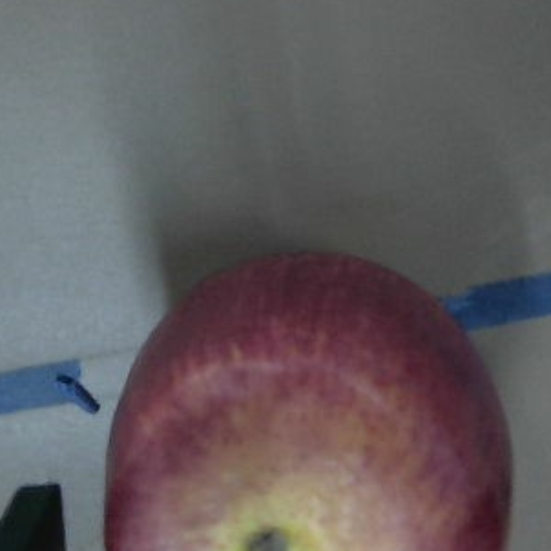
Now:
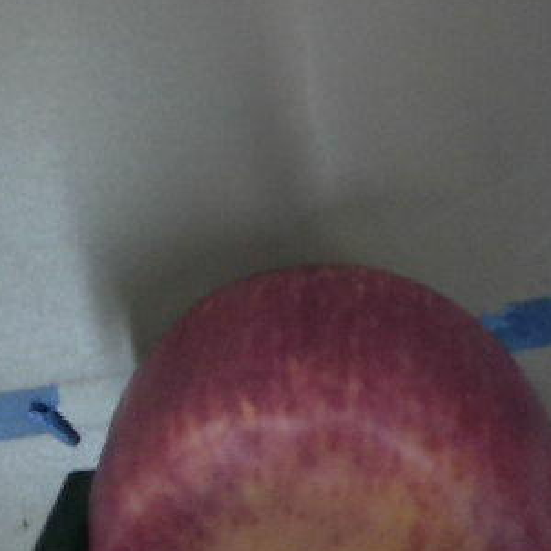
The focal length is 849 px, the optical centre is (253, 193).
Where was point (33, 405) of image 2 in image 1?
[58, 377]
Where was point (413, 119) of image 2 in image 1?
[386, 127]
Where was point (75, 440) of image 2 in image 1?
[95, 408]
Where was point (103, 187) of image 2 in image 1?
[121, 186]
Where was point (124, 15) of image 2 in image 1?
[140, 39]
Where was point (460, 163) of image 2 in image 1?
[427, 164]
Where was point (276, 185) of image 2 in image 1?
[269, 184]
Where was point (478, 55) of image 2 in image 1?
[441, 72]
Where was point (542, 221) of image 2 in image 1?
[498, 215]
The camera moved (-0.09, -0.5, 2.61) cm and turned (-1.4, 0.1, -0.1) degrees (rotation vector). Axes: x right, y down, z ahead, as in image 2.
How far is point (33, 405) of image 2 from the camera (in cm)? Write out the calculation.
In image 1: (58, 377)
Lens distortion: small
Corrected for the turn = (58, 377) rotated by (1.4, -0.1, 0.1) degrees = (57, 355)
Shift in y = 355 - 405 = -50 px
Pixels from centre = 355 - 193 = 162 px
Depth = (focal length * move down - pixels from centre * move ahead) / shift = (849 * (-0.5) - 162 * 2.61) / (-50) = (-424.5 - 422.82) / (-50) = -847.32 / (-50) = 16.9 cm
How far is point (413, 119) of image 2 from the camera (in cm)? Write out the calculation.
In image 1: (386, 127)
Lens distortion: small
Corrected for the turn = (386, 127) rotated by (1.4, -0.1, 0.1) degrees = (385, 106)
Shift in x = 385 - 413 = -28 px
Pixels from centre = 385 - 253 = 132 px
Depth = (focal length * move right - pixels from centre * move ahead) / shift = (849 * (-0.09) - 132 * 2.61) / (-28) = (-76.41 - 344.52) / (-28) = -420.93 / (-28) = 15.0 cm
